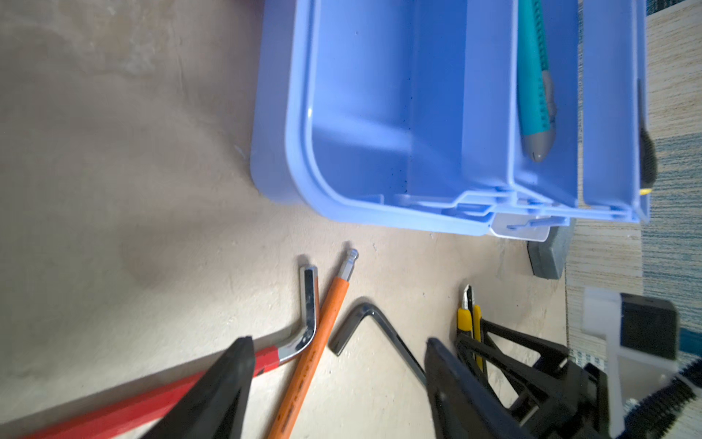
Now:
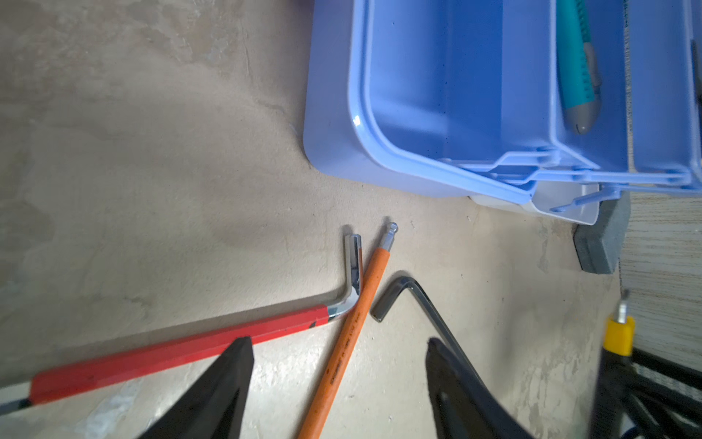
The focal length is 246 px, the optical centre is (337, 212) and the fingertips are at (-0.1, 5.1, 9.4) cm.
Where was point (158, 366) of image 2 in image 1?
out of view
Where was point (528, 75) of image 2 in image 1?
[488, 110]
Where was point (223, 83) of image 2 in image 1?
[149, 99]
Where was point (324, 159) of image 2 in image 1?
[274, 190]
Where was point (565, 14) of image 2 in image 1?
[526, 40]
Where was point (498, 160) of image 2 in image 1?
[457, 198]
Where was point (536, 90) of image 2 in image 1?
[495, 128]
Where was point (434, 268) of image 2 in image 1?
[396, 290]
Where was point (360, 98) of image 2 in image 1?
[301, 145]
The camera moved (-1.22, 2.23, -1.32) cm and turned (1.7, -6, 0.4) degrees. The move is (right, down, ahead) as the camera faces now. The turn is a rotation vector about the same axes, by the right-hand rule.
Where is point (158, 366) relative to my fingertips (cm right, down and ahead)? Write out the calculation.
Same point in image 1: out of view, so can't triangulate
Depth: about 11.2 cm
Right of the camera: about -8.1 cm
Down from the camera: about 6.6 cm
From the fingertips = (right, down, depth) - fingertips = (-8.1, 6.6, 11.2) - (-0.1, 5.1, 9.4) = (-8.0, 1.5, 1.8) cm
Is that point where the fingertips would close? no
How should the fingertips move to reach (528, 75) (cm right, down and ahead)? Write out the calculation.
Same point in image 1: (488, 110)
Lens distortion: small
Corrected for the turn = (488, 110) rotated by (-1.7, 6, -0.4) degrees = (523, 110)
Shift in y = 110 - 75 = 35 px
Pixels from centre = 110 - 212 = -102 px
Depth = (focal length * move down - pixels from centre * move ahead) / shift = (246 * 2.23 - (-102) * (-1.32)) / 35 = (548.58 - 134.64) / 35 = 413.94 / 35 = 11.8 cm
Right of the camera: about 9.3 cm
Down from the camera: about -6.2 cm
From the fingertips = (right, down, depth) - fingertips = (9.3, -6.2, 11.8) - (-0.1, 5.1, 9.4) = (9.4, -11.3, 2.4) cm
Is that point where the fingertips would close? no
